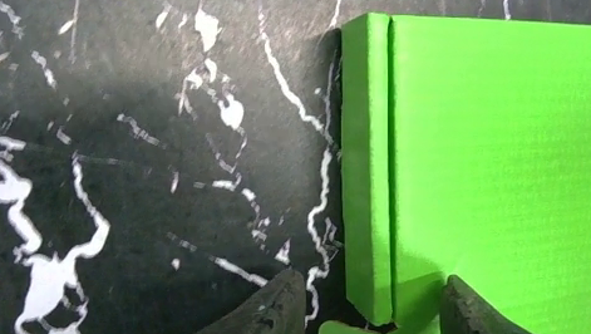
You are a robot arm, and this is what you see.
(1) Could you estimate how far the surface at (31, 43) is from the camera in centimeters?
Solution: about 13.9cm
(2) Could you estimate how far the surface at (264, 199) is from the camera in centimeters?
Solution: about 15.6cm
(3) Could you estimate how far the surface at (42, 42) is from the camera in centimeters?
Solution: about 14.0cm
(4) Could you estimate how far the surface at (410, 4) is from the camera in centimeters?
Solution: about 16.0cm
